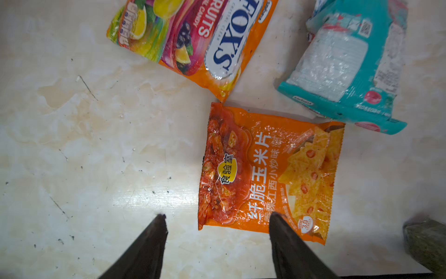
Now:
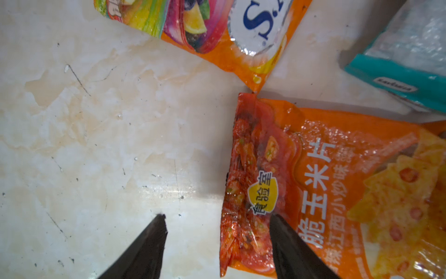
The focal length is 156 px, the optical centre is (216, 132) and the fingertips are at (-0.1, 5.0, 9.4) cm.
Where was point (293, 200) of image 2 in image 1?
[246, 172]
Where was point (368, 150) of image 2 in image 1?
[289, 139]
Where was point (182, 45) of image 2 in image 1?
[173, 69]
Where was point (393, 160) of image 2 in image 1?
[302, 145]
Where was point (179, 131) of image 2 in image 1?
[169, 128]
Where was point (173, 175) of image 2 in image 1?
[163, 161]
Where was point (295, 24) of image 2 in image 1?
[246, 60]
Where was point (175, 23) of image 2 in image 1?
[169, 55]
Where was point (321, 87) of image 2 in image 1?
[264, 100]
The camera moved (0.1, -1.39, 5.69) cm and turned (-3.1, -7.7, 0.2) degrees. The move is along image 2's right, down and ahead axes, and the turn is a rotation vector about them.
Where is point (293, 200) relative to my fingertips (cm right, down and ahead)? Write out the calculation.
In image 1: (246, 172)
Lens distortion: small
Without the rotation = (246, 172) rotated by (3.1, 7.7, -0.2) degrees = (268, 164)
Parallax in y = 164 - 200 = -36 px
Pixels from centre = 164 - 132 = 32 px
Depth = (focal length * move down - pixels from centre * move ahead) / parallax = (156 * (-1.39) - 32 * 5.69) / (-36) = (-216.84 - 182.08) / (-36) = -398.92 / (-36) = 11.1 cm
Right of the camera ~ 5.4 cm
Down from the camera ~ 4.5 cm
Offset = (right, down, depth) - fingertips = (5.4, 4.5, 11.1) - (-0.1, 5.0, 9.4) = (5.5, -0.5, 1.7) cm
Would the fingertips close on that exact spot? no
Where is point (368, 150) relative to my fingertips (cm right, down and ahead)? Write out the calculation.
In image 1: (289, 139)
Lens distortion: small
Without the rotation = (289, 139) rotated by (3.1, 7.7, -0.2) degrees = (316, 130)
Parallax in x = 316 - 368 = -52 px
Pixels from centre = 316 - 216 = 100 px
Depth = (focal length * move right - pixels from centre * move ahead) / parallax = (156 * 0.1 - 100 * 5.69) / (-52) = (15.6 - 569) / (-52) = -553.4 / (-52) = 10.6 cm
Right of the camera = (x - centre x) * depth / focal length = (368 - 216) * 10.6 / 156 = 10.3 cm
Down from the camera = (y - centre y) * depth / focal length = (150 - 132) * 10.6 / 156 = 1.2 cm
Offset = (right, down, depth) - fingertips = (10.3, 1.2, 10.6) - (-0.1, 5.0, 9.4) = (10.4, -3.8, 1.2) cm
Would the fingertips close on that exact spot? no
